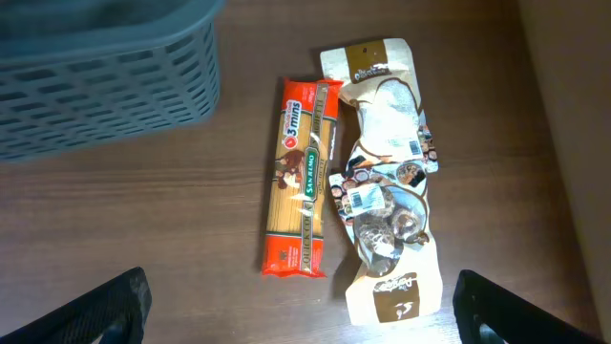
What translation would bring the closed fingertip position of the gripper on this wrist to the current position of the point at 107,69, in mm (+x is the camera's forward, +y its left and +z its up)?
(154, 158, 117)

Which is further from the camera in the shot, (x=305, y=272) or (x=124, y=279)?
(x=305, y=272)

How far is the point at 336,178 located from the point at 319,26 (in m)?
0.274

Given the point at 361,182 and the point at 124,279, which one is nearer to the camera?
the point at 124,279

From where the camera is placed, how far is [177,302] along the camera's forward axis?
43.1 centimetres

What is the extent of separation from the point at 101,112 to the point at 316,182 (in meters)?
0.277

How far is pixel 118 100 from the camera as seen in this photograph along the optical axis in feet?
1.014

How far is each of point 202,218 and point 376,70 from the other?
1.192 feet

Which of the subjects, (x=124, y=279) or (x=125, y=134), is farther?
(x=125, y=134)

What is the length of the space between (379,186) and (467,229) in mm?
171

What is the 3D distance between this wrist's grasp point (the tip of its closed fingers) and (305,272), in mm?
342

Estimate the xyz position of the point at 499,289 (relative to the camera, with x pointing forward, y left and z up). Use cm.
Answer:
(7.8, -5.0, -3.0)

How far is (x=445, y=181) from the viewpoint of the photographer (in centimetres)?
51.2

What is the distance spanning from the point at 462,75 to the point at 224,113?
0.424 meters

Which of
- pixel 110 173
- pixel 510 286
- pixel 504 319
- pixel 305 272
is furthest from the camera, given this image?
pixel 510 286

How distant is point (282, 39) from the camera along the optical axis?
527 mm

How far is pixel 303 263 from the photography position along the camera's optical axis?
420mm

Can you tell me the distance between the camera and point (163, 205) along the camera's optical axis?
1.485 feet

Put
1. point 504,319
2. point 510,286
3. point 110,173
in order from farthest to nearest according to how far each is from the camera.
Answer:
point 510,286
point 110,173
point 504,319

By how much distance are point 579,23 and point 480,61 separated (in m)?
0.140

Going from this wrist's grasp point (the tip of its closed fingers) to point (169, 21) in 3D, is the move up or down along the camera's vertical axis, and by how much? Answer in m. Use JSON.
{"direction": "up", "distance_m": 0.137}

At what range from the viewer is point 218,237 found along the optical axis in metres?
0.453

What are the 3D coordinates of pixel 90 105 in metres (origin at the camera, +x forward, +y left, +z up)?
(0.302, 0.209, 0.064)

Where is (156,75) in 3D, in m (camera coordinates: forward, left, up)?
(0.279, 0.133, 0.087)

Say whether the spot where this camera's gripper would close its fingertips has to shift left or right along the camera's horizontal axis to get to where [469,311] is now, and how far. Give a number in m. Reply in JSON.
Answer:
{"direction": "right", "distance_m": 0.047}

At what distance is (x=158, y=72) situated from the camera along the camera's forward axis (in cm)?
27.6

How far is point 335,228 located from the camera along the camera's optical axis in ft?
1.560
